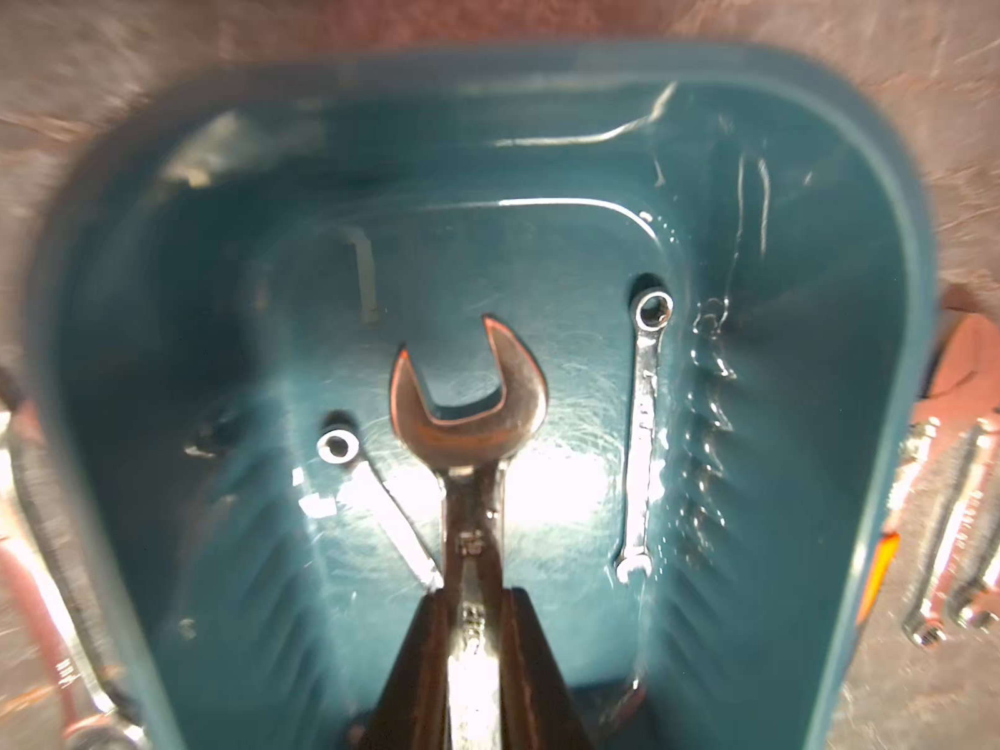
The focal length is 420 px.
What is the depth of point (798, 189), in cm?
8.5
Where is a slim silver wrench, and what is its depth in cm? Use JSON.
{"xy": [655, 303], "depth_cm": 13.7}
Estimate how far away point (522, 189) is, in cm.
12.3
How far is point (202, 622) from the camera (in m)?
0.10
